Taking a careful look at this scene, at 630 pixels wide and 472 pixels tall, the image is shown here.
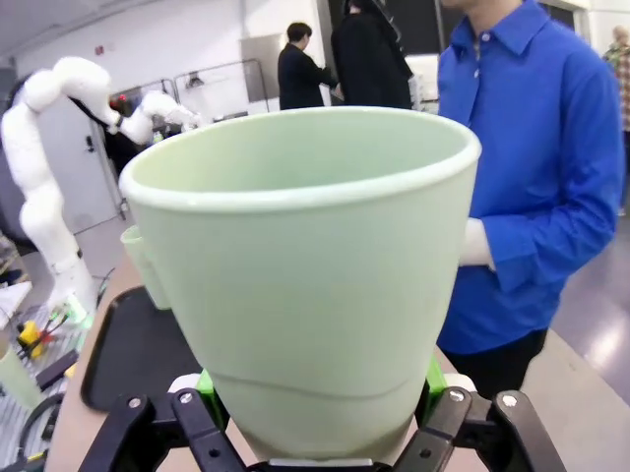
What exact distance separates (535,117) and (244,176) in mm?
502

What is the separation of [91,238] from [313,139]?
425.9 cm

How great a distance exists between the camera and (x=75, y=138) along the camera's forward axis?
10.887 feet

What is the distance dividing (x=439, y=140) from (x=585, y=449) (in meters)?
1.506

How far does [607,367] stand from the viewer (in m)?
1.241

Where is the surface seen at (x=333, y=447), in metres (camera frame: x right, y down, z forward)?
(0.004, 0.060, 0.095)

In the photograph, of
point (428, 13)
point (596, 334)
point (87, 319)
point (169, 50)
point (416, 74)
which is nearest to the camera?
point (87, 319)

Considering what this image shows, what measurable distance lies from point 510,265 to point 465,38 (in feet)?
1.402

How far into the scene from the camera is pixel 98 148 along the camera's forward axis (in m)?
3.479

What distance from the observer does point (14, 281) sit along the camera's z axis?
2517 millimetres

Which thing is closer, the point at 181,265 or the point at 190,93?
the point at 181,265

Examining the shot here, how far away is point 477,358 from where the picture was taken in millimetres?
641

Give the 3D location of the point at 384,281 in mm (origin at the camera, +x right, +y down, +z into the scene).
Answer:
(12, 6, 63)

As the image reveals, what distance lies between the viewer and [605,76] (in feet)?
1.152

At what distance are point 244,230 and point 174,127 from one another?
1.064 meters

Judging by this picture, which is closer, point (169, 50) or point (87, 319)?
point (87, 319)

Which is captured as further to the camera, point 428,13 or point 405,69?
point 428,13

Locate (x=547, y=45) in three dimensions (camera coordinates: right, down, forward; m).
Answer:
(0.345, -0.304, 0.402)

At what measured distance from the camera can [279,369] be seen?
73 mm

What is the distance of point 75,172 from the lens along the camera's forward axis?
3477 mm

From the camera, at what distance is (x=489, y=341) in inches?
24.05

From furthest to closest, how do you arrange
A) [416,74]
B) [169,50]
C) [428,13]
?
[428,13]
[169,50]
[416,74]

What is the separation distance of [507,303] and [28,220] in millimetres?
1066
